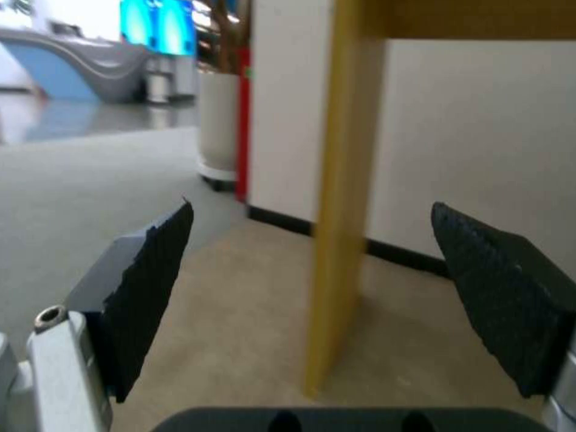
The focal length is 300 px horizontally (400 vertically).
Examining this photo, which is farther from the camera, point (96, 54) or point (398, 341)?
point (96, 54)

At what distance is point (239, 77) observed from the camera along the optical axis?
4.912 feet

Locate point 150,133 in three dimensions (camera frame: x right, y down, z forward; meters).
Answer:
(-1.429, -0.638, 3.054)

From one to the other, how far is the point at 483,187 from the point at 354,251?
51.1 cm

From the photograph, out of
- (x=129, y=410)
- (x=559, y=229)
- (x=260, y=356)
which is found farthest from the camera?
(x=559, y=229)

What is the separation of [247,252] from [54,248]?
2.162ft

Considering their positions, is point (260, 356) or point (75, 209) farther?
point (75, 209)

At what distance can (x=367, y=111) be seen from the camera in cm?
65.1

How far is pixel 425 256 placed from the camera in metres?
1.039

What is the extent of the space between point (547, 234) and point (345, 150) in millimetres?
768

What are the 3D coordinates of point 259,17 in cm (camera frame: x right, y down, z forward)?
(-11.2, -58.7, 115.7)

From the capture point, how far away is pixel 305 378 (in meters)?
0.589

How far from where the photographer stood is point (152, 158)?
220.4 centimetres

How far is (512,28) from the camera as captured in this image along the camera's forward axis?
0.628 meters

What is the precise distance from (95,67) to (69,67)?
0.326 m

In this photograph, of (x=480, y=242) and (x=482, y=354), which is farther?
(x=482, y=354)

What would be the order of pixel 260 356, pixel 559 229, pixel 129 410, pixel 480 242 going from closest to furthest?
pixel 480 242
pixel 129 410
pixel 260 356
pixel 559 229

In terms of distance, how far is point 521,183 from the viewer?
888mm

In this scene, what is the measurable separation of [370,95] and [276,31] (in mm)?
630

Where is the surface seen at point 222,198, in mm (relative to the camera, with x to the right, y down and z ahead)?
(-349, -67, 1559)

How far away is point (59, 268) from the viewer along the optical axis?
0.915 m

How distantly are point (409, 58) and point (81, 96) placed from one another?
196.65 inches

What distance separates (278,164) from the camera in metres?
1.230
